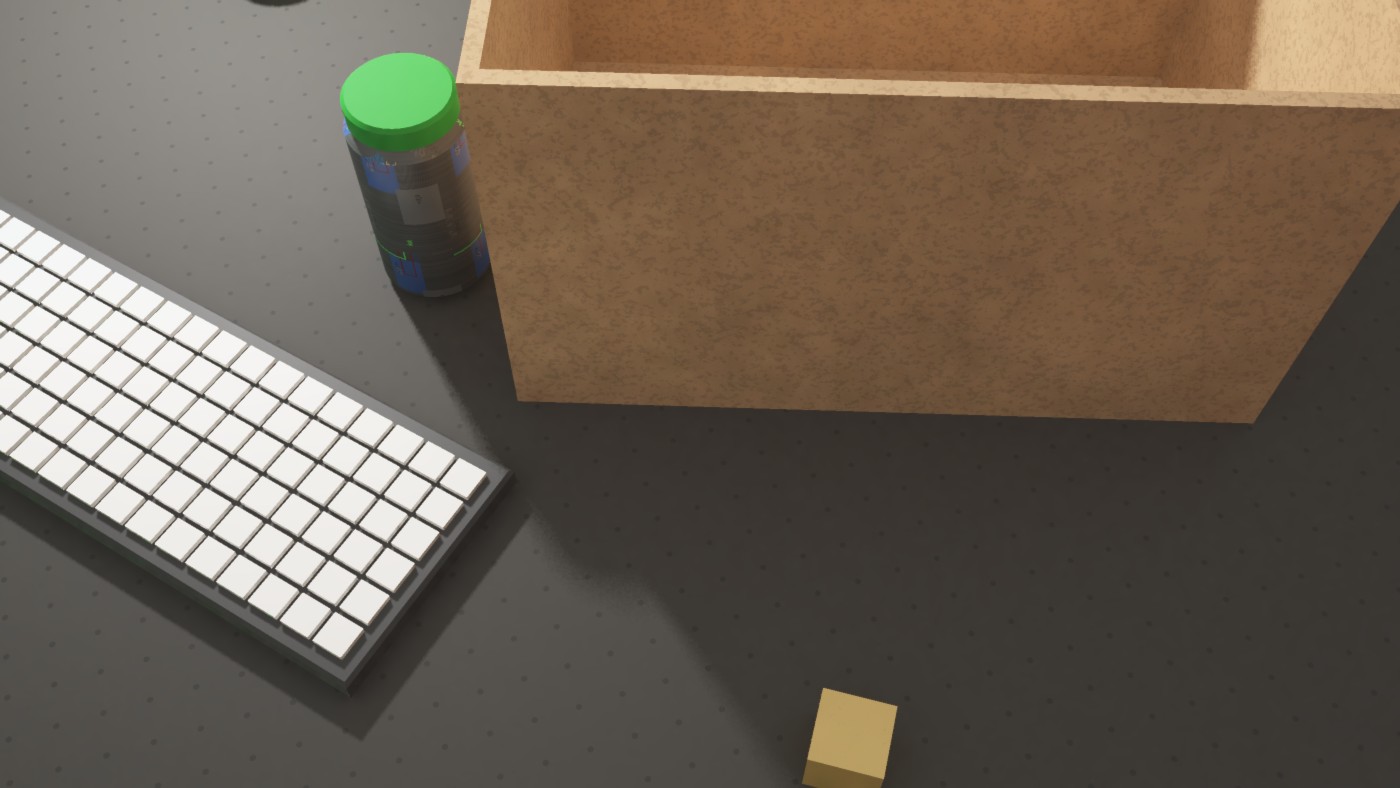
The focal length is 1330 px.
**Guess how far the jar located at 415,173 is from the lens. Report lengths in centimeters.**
64.0

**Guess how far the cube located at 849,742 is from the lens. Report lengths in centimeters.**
55.6

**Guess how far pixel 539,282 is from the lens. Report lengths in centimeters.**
60.6

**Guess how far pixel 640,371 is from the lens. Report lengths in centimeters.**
66.2

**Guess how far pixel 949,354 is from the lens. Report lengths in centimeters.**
64.2

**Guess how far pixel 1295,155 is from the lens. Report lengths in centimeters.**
52.3

